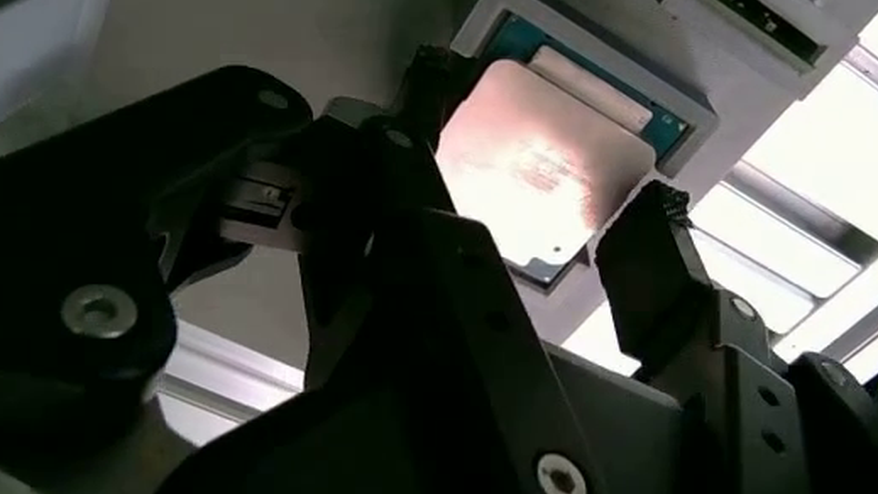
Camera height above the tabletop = 14.4 cm
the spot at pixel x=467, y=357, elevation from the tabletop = 9.4 cm
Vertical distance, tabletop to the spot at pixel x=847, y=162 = 0.0 cm
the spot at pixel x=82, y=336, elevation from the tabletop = 10.0 cm
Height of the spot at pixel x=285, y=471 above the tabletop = 10.7 cm
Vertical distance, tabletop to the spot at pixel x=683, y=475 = 9.7 cm
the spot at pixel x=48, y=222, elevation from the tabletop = 8.7 cm
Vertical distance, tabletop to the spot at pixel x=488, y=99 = 1.7 cm
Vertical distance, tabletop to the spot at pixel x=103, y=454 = 10.7 cm
